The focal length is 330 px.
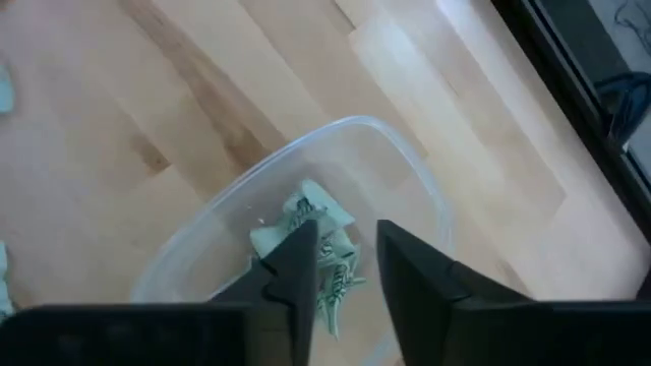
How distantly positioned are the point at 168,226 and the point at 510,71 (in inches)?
10.70

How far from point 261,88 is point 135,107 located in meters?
0.066

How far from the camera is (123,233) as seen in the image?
6.18 inches

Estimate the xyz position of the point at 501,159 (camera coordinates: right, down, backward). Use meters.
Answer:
(0.135, -0.017, -0.249)

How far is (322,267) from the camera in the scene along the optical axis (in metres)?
0.172

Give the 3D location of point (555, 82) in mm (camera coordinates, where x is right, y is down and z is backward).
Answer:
(194, -82, -274)

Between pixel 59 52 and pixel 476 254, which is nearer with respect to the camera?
pixel 59 52

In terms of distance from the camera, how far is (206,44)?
182mm

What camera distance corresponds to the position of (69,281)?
14.7 centimetres

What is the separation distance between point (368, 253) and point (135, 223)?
0.417 feet

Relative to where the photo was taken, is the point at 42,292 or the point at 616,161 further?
the point at 616,161

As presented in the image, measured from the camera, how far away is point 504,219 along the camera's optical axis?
0.795 ft

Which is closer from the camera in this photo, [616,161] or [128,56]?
[128,56]

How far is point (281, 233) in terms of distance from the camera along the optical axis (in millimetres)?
174

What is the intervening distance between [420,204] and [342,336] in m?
0.095

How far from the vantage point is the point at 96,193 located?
15.5cm

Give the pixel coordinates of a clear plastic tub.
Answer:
(407, 173)

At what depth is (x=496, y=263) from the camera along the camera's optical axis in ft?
0.769
